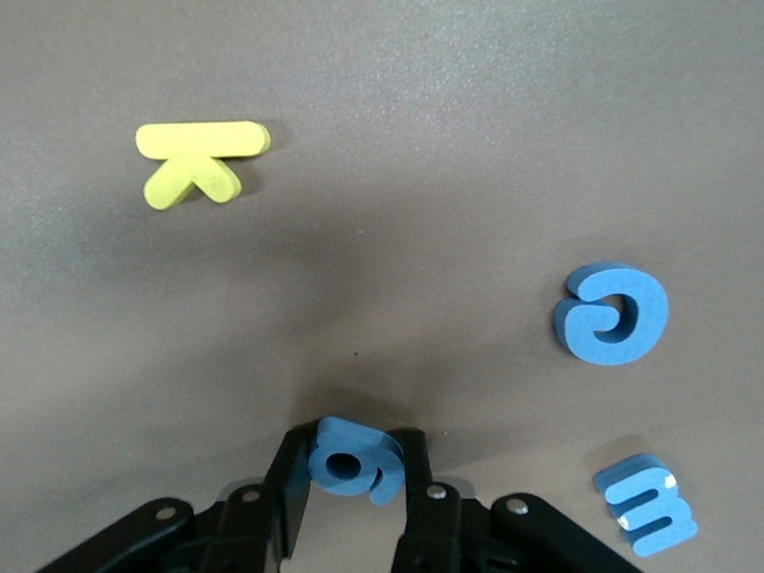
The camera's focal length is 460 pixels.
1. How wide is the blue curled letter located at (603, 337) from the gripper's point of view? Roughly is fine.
Close to 29 mm.
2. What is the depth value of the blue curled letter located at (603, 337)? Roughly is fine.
The camera is 142 mm from the blue curled letter located at (603, 337).
